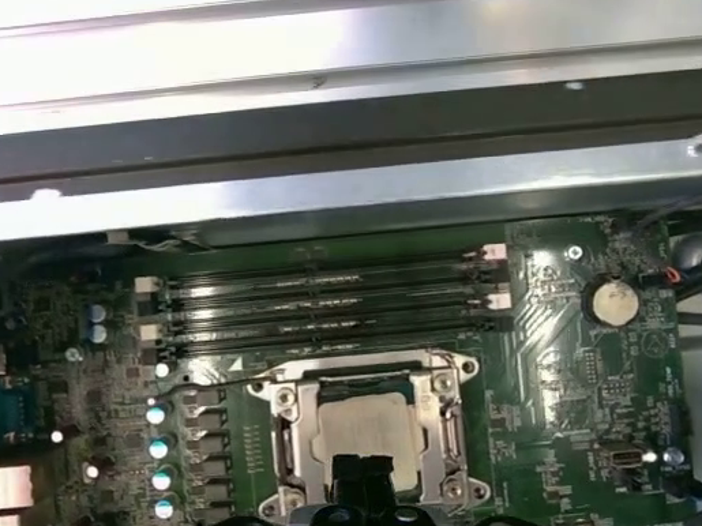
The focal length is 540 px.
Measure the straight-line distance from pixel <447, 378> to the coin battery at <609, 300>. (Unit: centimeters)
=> 7.9cm.
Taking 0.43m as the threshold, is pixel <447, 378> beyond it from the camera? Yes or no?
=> No.
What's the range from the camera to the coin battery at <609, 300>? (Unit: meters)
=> 0.240m.
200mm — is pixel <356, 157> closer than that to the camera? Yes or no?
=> Yes.
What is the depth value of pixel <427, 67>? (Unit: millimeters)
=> 278mm.
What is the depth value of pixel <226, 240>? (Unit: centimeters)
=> 23.9cm.
